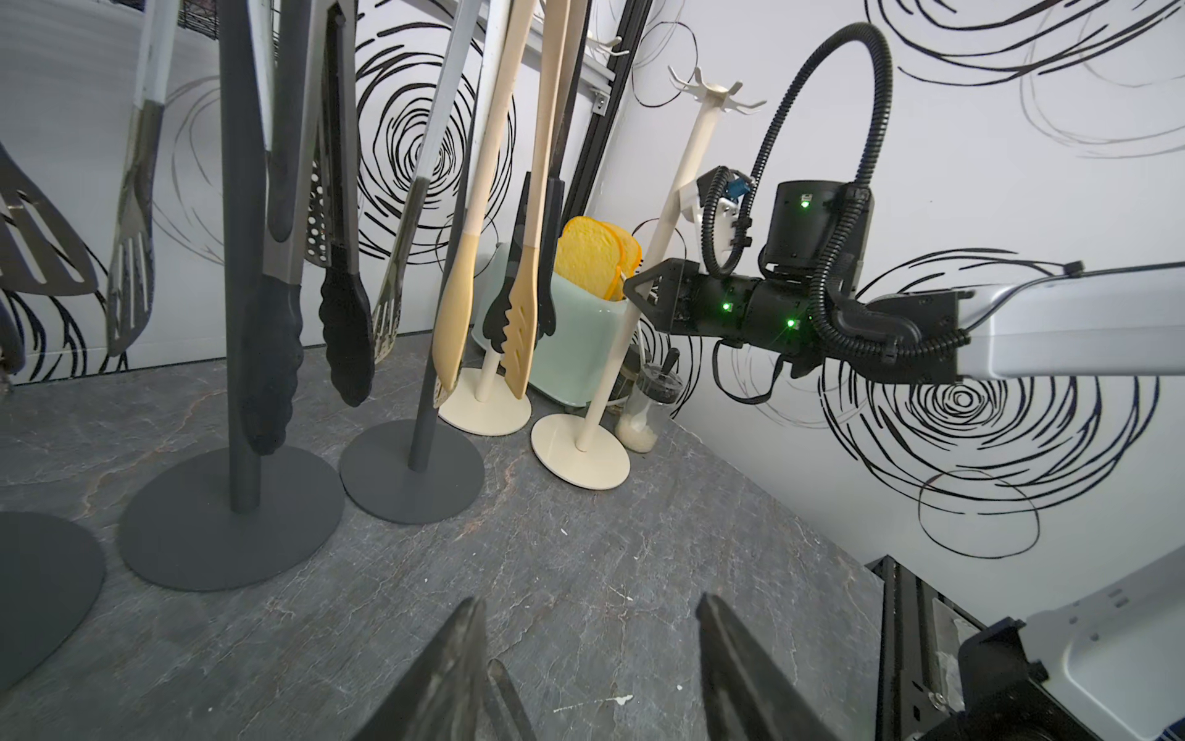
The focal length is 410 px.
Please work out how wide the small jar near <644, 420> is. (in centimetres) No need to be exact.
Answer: 6 cm
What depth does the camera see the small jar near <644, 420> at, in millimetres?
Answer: 598 mm
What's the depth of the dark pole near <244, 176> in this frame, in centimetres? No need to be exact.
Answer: 22 cm
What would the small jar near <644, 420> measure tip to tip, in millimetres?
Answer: 137 mm
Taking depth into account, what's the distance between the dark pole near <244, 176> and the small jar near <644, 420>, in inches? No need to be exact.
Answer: 19 in
